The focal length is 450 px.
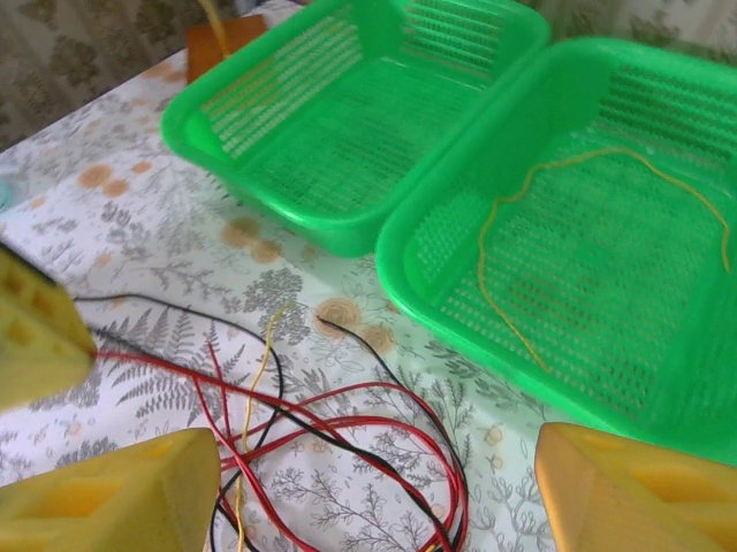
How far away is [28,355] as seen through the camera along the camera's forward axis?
158mm

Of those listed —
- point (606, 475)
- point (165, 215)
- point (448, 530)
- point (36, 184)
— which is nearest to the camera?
point (606, 475)

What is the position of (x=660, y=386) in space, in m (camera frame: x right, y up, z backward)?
(0.219, -0.085, -0.338)

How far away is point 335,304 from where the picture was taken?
407 millimetres

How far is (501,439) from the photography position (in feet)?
1.088

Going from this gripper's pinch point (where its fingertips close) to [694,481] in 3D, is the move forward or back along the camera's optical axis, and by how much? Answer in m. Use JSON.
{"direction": "back", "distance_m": 0.024}

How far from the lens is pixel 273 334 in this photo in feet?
1.293

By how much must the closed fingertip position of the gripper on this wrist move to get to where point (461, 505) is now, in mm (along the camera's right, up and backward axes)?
(60, -123, -214)

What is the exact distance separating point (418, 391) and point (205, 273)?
234 millimetres

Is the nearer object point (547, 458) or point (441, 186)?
point (547, 458)

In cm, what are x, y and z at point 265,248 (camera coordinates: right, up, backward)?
(-10.6, 2.7, -44.8)

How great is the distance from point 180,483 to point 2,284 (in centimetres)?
14.0

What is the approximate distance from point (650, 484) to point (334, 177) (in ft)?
1.480

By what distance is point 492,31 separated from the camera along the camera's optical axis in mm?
514

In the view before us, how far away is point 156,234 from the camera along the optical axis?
1.544 feet

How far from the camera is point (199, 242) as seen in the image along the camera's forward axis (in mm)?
460

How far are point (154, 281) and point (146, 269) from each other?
0.75 inches

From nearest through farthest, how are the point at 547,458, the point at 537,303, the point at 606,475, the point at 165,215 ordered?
the point at 606,475 → the point at 547,458 → the point at 537,303 → the point at 165,215

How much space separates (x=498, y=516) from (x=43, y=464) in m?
0.343

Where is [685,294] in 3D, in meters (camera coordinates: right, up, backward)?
(0.270, -0.017, -0.382)

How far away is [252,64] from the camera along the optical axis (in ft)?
1.565

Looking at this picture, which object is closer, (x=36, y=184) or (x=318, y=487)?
(x=318, y=487)

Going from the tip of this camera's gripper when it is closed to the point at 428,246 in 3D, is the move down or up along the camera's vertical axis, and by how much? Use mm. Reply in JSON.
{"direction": "up", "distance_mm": 59}

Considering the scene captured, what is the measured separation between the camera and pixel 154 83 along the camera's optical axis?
0.631 meters

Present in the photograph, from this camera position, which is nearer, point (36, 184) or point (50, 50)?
point (36, 184)

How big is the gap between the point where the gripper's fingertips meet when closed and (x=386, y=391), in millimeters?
271

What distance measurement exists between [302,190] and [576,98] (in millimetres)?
305
